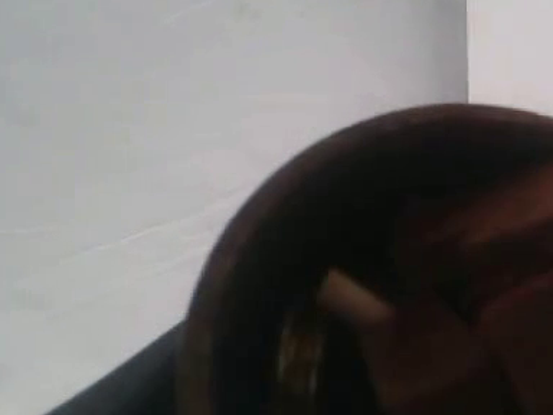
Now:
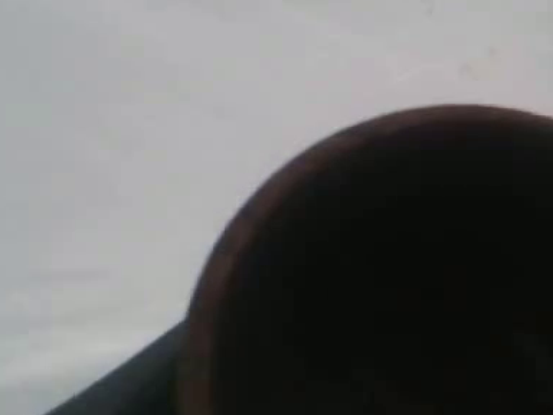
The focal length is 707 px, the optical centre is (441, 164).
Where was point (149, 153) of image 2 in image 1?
out of view
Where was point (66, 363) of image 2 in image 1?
out of view
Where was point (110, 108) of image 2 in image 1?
out of view
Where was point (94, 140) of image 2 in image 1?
out of view
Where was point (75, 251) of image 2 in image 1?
out of view
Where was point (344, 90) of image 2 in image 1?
[104, 40]
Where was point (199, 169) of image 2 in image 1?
out of view
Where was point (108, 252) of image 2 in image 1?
out of view
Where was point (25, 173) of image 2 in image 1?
out of view
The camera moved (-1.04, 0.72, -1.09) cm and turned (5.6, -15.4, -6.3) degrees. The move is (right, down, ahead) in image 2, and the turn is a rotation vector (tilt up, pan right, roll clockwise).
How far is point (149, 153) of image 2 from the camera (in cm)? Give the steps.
Same point in image 1: out of view, so can't triangulate
Depth ≈ 56.0 cm
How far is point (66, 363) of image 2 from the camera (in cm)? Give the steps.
Same point in image 1: out of view, so can't triangulate
Depth ≈ 56.7 cm
